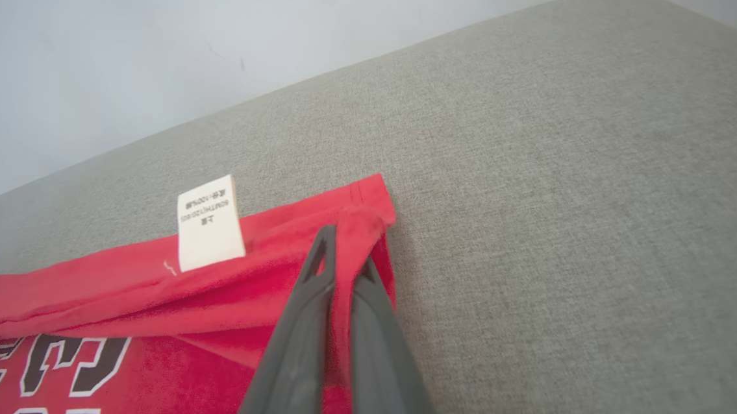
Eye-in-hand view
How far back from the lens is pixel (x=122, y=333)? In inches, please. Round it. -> 6 in.
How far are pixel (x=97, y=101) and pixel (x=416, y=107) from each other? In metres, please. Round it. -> 0.58 m.
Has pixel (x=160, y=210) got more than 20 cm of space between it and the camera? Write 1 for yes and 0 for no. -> 1
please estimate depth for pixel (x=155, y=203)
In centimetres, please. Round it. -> 25 cm.
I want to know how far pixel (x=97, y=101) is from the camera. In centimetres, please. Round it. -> 52 cm.
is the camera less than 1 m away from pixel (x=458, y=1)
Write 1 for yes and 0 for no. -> 1
